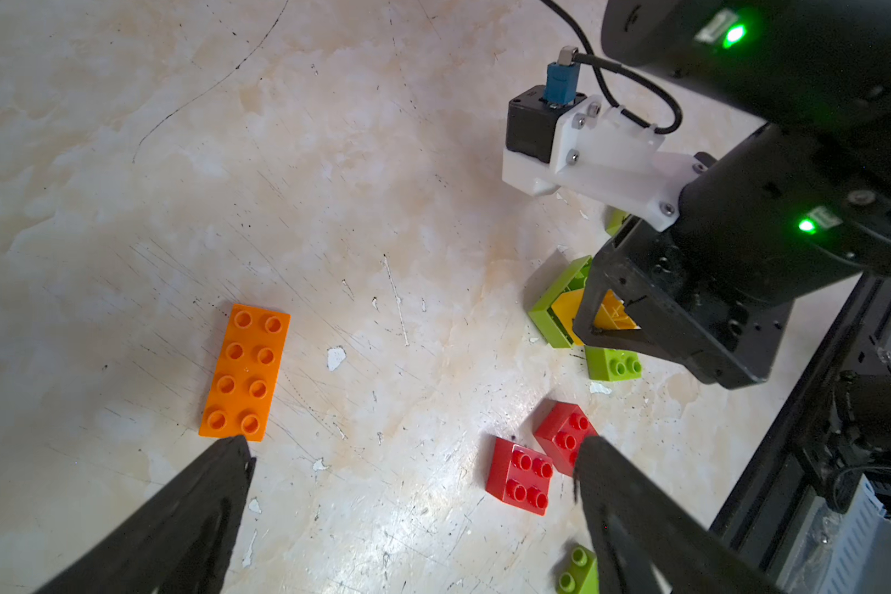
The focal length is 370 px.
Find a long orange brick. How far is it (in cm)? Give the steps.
Pixel: (244, 373)
Edges: (216, 368), (276, 382)
Size in pixels = √((276 − 216)² + (382 − 368)²) = 62 px
Physical size ≈ 3.1 cm
Depth = focal length × physical size / size in pixels = 370 × 3.1 / 62 = 18.5 cm
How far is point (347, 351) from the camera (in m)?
0.228
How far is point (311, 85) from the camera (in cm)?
26.2
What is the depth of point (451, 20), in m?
0.321
